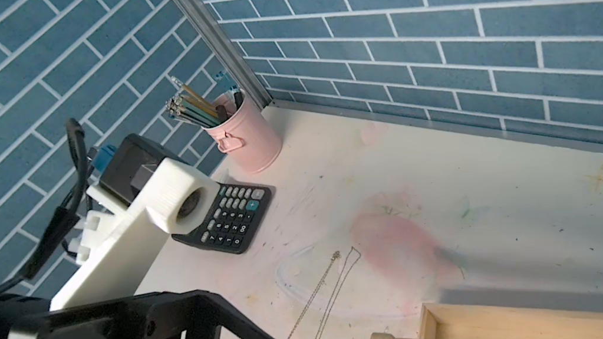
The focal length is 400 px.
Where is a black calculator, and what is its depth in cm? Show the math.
Position in the image: (226, 233)
Edges: (207, 249), (236, 185)
Size in pixels = √((236 − 207)² + (249 − 185)²) = 70 px
Real size ≈ 11.3 cm
Distance = focal length × real size / size in pixels = 400 × 11.3 / 70 = 64.6 cm
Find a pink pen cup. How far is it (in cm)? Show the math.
Position in the image: (246, 137)
Edges: (220, 149), (263, 117)
Size in pixels = √((263 − 220)² + (149 − 117)²) = 54 px
Real size ≈ 9.3 cm
Distance = focal length × real size / size in pixels = 400 × 9.3 / 54 = 68.9 cm
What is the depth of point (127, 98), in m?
0.718
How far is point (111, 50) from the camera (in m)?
0.685
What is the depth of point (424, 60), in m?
0.554
